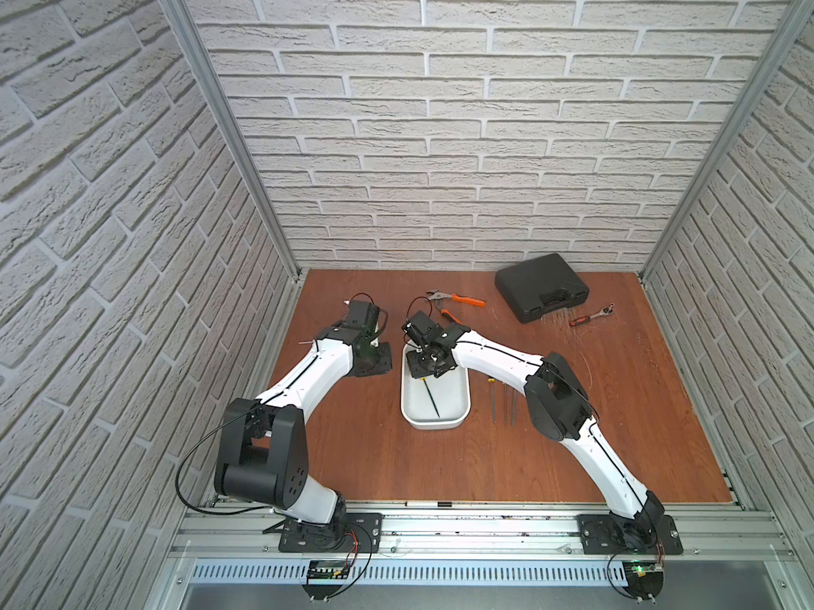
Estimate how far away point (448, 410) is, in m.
0.92
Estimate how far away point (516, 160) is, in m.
0.97
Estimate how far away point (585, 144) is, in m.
0.94
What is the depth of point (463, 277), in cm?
122.2
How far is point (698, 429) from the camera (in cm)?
91.0
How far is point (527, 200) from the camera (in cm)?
106.7
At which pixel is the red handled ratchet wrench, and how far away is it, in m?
(581, 320), 1.100 m
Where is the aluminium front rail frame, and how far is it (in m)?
(435, 546), 0.763 m
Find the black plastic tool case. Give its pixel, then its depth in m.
(533, 288), 1.127 m
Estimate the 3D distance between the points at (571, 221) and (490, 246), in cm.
25.8
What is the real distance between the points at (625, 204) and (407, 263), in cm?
69.8
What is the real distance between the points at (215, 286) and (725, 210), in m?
1.24
